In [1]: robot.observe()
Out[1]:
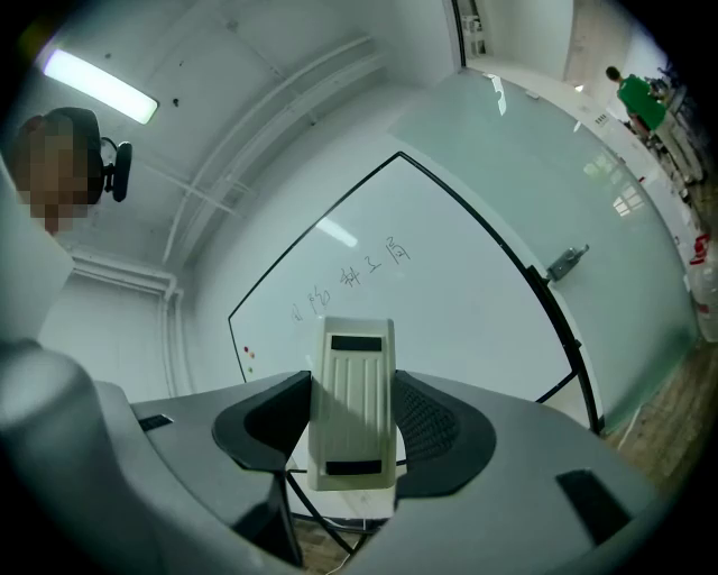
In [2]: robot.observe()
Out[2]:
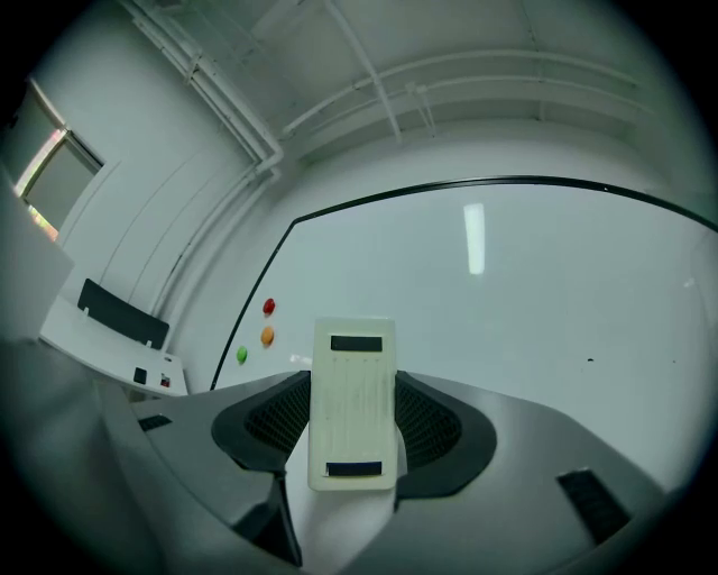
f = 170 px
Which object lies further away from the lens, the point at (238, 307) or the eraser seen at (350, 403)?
point at (238, 307)

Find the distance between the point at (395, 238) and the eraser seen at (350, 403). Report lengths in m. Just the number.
0.19

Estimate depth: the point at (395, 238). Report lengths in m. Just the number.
0.21

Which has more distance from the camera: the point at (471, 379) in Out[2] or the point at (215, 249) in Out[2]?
point at (215, 249) in Out[2]

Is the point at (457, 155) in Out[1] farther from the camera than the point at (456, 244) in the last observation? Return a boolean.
True

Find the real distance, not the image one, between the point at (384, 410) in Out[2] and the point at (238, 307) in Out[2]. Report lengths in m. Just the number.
1.22

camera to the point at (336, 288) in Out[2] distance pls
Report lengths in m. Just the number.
0.22

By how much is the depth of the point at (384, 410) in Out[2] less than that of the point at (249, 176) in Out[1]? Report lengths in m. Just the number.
1.58

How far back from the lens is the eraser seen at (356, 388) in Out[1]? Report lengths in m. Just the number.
0.10

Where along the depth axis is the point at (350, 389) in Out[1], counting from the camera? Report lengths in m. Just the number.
0.10

